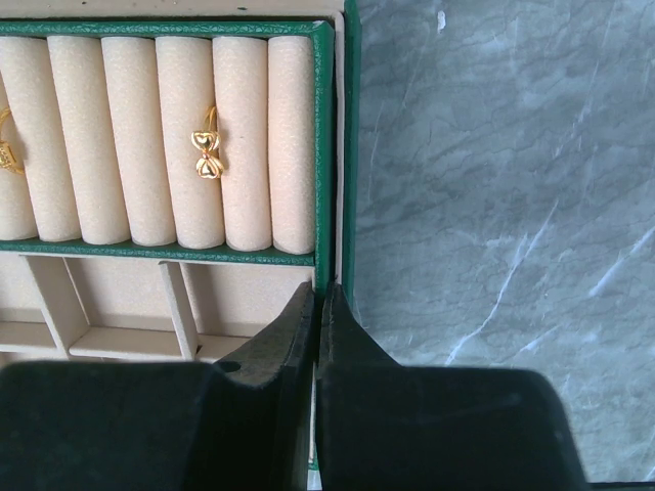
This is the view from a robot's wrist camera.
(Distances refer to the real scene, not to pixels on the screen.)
The distance separating pixel (308, 283) and pixel (534, 184) is roughly 12.4 centimetres.
The distance separating pixel (424, 362) and pixel (613, 388) is roughly 11.0 centimetres.
The distance separating pixel (253, 269) and pixel (318, 220) is roughly 3.8 centimetres.
From the viewpoint of this photo, pixel (308, 283) is 14.3 centimetres away.
The distance between the lens and pixel (424, 362) is 23.4 centimetres.
